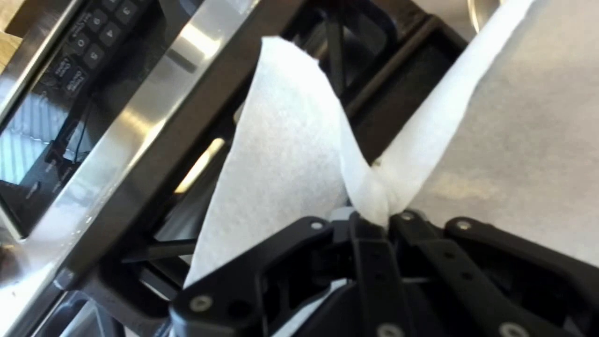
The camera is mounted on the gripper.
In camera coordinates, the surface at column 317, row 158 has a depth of 156 mm.
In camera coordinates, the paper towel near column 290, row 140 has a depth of 156 mm.
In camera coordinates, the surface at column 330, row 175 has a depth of 156 mm.
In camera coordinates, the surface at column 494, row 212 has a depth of 157 mm.
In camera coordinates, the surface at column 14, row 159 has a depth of 244 mm.
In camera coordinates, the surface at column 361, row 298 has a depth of 80 mm.
